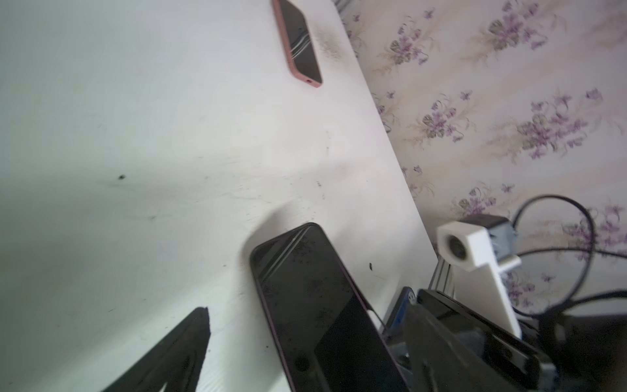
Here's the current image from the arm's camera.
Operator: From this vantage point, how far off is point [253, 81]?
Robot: 11.1in.
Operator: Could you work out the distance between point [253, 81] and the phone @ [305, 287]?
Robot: 9.5in.
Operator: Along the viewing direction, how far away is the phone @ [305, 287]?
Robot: 7.5in.
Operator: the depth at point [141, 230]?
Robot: 6.1in.
